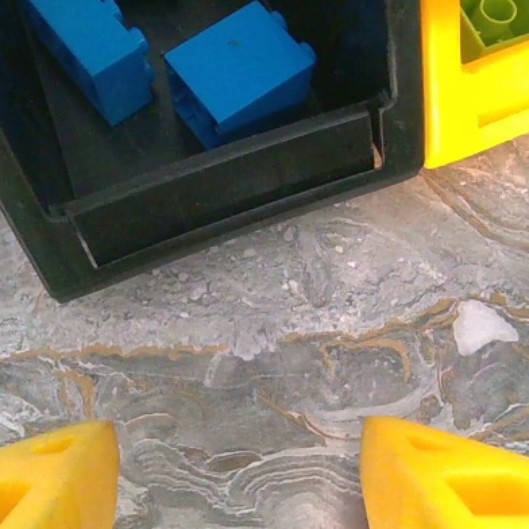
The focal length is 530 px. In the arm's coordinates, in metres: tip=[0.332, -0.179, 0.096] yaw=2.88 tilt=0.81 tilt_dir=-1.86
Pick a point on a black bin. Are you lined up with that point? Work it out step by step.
Black bin: pixel (196, 195)
Going straight down, the gripper lands at: (232, 449)
Offset right in the image ≈ -0.011 m
Offset up in the image ≈ 0.067 m
Image right, in the arm's axes = (cos(yaw), sin(yaw)) = (cos(2.88), sin(2.88)) = (-0.966, 0.259)
Image up, in the arm's axes = (-sin(yaw), cos(yaw)) = (-0.259, -0.966)
Move = offset right * image right + offset up * image up = -0.011 * (-0.966, 0.259) + 0.067 * (-0.259, -0.966) = (-0.007, -0.068) m
New position = tip + move = (0.332, -0.179) + (-0.007, -0.068) = (0.325, -0.247) m
Distance to move = sqrt((-0.007)^2 + (-0.068)^2) = 0.068 m
Lined up (within 0.02 m)? 0.068 >= 0.02, so no
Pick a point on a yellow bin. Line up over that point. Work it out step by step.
Yellow bin: pixel (520, 73)
Going straight down, the gripper lands at: (232, 449)
Offset right in the image ≈ 0.087 m
Offset up in the image ≈ 0.105 m
Image right, in the arm's axes = (cos(yaw), sin(yaw)) = (cos(2.88), sin(2.88)) = (-0.966, 0.259)
Image up, in the arm's axes = (-sin(yaw), cos(yaw)) = (-0.259, -0.966)
Move = offset right * image right + offset up * image up = 0.087 * (-0.966, 0.259) + 0.105 * (-0.259, -0.966) = (-0.111, -0.079) m
New position = tip + move = (0.332, -0.179) + (-0.111, -0.079) = (0.221, -0.258) m
Distance to move = sqrt((-0.111)^2 + (-0.079)^2) = 0.136 m
Lined up before moving (within 0.02 m)? 0.136 >= 0.02, so no
